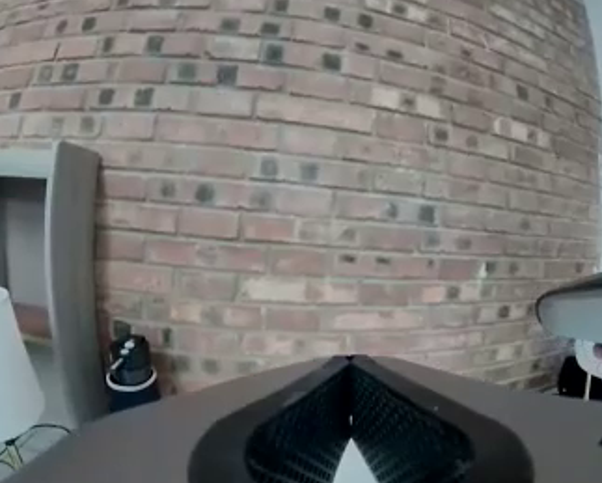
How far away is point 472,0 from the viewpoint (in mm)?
504

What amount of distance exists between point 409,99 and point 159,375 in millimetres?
785

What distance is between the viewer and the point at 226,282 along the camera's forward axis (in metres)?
0.54

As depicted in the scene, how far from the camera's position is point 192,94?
1.633 feet

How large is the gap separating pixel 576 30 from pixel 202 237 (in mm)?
1310

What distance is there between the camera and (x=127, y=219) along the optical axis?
0.52 m

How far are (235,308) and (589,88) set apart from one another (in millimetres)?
1227

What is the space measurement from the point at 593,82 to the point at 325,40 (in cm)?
92.8

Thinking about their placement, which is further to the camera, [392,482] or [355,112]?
[355,112]

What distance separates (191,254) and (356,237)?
32.0 cm

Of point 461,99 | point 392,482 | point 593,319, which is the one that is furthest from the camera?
point 461,99

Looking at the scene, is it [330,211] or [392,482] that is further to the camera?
[330,211]

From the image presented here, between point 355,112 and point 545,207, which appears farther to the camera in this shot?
point 545,207

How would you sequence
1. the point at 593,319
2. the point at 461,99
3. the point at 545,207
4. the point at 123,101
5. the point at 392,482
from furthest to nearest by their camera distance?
1. the point at 545,207
2. the point at 461,99
3. the point at 123,101
4. the point at 593,319
5. the point at 392,482

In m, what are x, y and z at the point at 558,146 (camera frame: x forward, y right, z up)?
(0.560, 0.707, 0.263)

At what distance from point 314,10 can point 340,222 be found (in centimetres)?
45.9

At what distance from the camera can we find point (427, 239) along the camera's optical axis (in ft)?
1.83

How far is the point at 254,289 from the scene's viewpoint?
54.4 cm

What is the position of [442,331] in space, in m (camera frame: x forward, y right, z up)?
(0.582, 0.320, -0.212)

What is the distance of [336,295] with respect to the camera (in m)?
0.56

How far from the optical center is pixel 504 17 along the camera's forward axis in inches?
20.17

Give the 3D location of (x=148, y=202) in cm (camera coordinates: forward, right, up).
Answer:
(51.5, -29.3, 7.1)

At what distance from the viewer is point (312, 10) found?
49.0 centimetres
